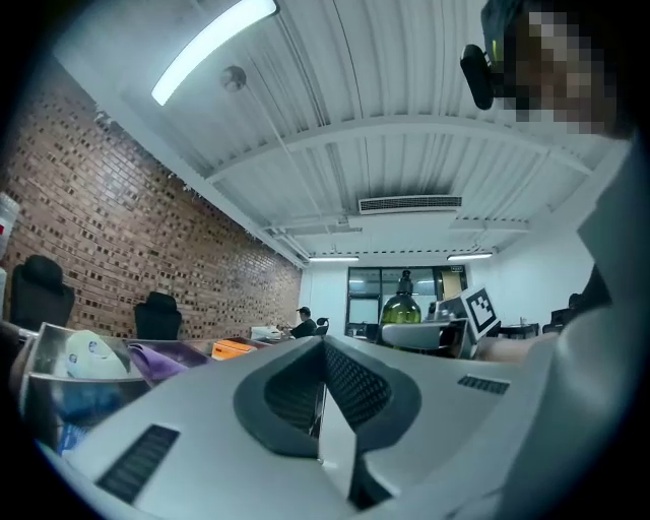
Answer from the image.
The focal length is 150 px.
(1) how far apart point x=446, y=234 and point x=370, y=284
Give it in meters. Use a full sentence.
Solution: Going straight from point x=446, y=234 to point x=370, y=284 covers 2.67m.
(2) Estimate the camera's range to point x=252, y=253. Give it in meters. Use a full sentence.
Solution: The depth of point x=252, y=253 is 2.98m.
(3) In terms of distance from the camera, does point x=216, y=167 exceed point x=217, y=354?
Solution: Yes.
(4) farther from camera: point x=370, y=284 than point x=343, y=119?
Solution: Yes.
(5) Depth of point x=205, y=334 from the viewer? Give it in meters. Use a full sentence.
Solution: In this image, the depth of point x=205, y=334 is roughly 1.82m.
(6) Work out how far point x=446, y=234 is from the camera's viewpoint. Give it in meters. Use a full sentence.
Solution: The camera is separated from point x=446, y=234 by 3.25m.
